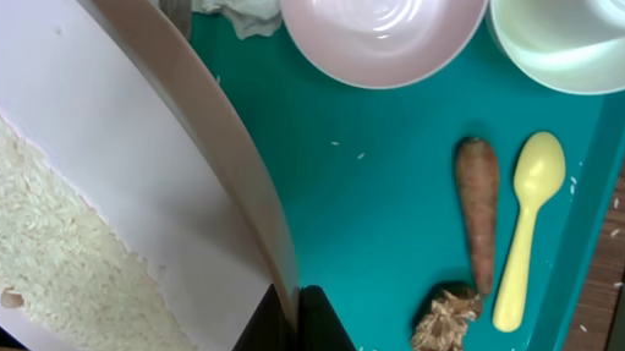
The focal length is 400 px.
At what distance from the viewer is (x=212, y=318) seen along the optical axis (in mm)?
125

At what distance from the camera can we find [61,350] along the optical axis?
0.496ft

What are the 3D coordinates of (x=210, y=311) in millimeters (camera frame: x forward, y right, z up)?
(123, -32, -42)

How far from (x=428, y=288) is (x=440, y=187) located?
8.5 cm

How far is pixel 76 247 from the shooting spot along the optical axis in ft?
0.417

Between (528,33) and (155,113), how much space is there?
0.216m

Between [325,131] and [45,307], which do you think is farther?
[325,131]

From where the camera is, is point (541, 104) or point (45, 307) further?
point (541, 104)

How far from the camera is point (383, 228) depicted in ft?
1.033

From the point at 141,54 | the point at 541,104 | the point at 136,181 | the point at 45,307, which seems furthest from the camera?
the point at 541,104

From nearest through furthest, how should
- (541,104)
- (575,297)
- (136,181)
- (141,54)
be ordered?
1. (141,54)
2. (136,181)
3. (541,104)
4. (575,297)

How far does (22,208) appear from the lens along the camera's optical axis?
0.400 ft

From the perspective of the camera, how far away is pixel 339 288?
0.333m

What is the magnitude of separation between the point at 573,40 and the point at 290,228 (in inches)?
8.73

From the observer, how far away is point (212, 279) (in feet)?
0.374

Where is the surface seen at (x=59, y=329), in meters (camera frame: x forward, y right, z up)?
(0.148, -0.096, -0.059)

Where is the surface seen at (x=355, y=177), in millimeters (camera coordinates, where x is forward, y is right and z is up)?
(305, 32, -2)

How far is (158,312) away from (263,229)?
0.083 m

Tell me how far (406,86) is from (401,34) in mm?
36

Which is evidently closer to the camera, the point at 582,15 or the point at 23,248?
the point at 23,248

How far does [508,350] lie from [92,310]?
324mm

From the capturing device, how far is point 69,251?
5.06 inches

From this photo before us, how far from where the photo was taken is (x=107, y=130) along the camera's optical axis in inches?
3.79
